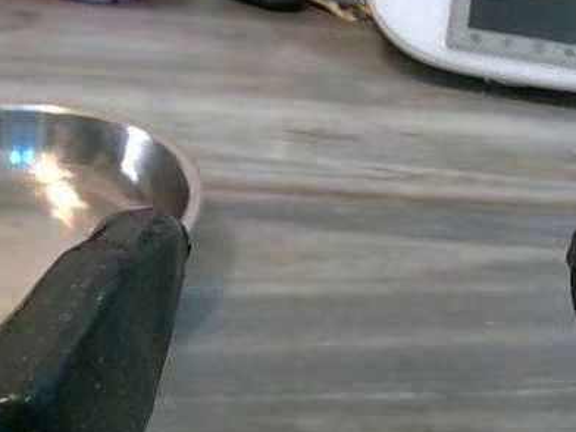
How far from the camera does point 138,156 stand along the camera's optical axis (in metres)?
0.256

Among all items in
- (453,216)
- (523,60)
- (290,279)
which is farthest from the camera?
(523,60)

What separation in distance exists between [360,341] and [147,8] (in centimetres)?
46.6

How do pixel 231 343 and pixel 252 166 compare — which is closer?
pixel 231 343

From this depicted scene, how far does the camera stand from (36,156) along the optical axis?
265 millimetres

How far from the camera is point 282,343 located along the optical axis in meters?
0.207

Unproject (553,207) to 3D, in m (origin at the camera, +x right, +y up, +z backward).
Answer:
(0.143, 0.005, -0.314)

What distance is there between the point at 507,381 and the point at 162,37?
1.335ft

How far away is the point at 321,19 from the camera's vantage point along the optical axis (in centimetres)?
60.7

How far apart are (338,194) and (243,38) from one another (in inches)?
10.83

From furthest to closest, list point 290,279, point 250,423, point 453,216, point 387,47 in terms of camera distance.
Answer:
point 387,47, point 453,216, point 290,279, point 250,423

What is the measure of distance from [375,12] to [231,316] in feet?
1.082

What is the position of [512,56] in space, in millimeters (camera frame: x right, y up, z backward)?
(174, 124, -452)

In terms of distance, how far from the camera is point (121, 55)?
450 millimetres

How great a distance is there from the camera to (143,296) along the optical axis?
3.18 inches

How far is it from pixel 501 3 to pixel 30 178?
0.375 m

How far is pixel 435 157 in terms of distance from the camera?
13.85 inches

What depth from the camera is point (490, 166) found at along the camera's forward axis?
350mm

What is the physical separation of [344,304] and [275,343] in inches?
1.37

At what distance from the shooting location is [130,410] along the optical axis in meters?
0.078

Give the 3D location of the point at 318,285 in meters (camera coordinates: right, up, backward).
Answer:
(0.012, -0.027, -0.236)

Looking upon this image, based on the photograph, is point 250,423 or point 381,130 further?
point 381,130

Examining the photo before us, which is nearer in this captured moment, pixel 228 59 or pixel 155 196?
pixel 155 196
